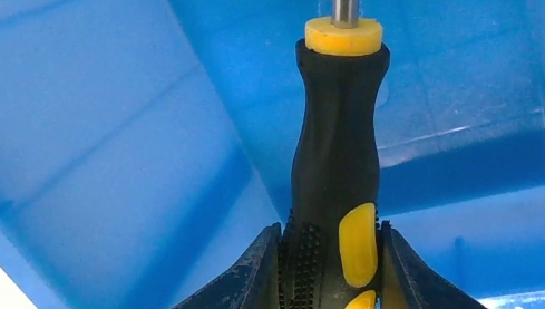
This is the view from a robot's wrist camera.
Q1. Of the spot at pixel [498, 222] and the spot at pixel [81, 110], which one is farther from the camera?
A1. spot at pixel [498, 222]

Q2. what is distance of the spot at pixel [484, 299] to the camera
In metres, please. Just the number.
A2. 0.160

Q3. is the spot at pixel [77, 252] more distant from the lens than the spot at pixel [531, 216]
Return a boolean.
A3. false

